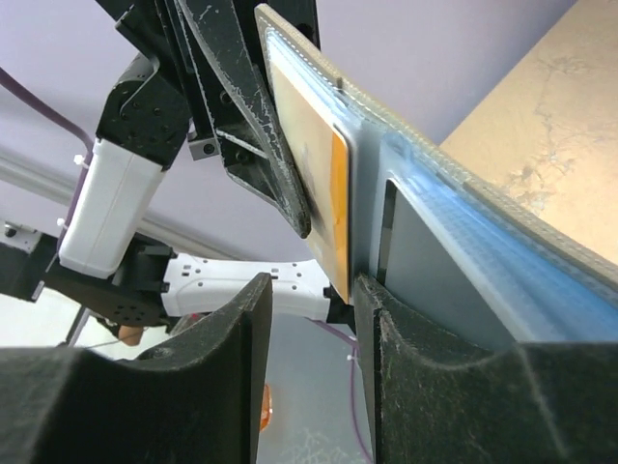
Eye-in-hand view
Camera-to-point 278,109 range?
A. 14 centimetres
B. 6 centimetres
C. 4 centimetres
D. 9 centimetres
A

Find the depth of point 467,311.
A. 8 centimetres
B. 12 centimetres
A

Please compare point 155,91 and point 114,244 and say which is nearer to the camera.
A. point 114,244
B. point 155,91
B

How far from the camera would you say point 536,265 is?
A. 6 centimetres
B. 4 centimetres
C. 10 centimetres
A

